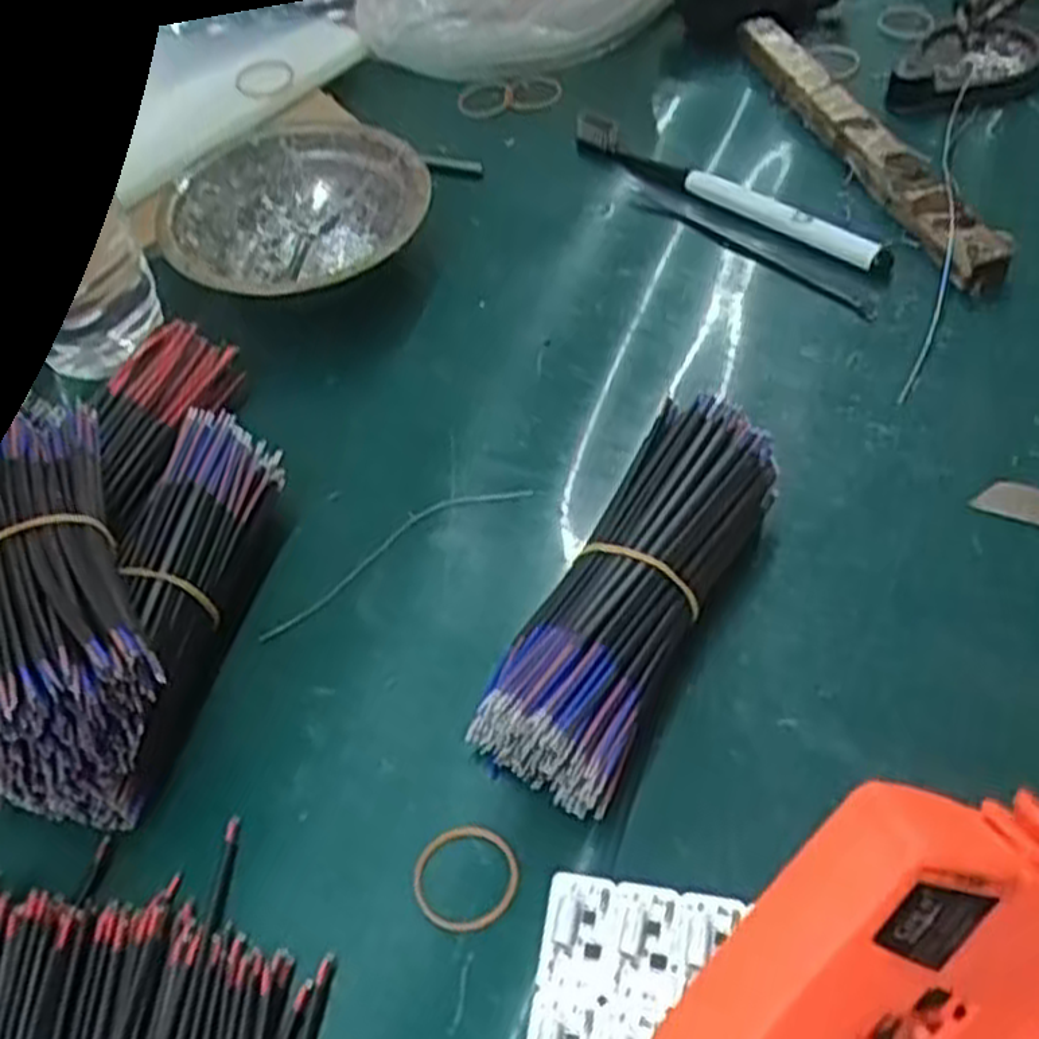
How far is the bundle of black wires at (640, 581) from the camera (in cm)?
37.0
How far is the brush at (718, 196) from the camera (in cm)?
52.8
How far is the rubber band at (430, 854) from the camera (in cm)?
33.9
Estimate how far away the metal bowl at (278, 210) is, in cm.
52.0
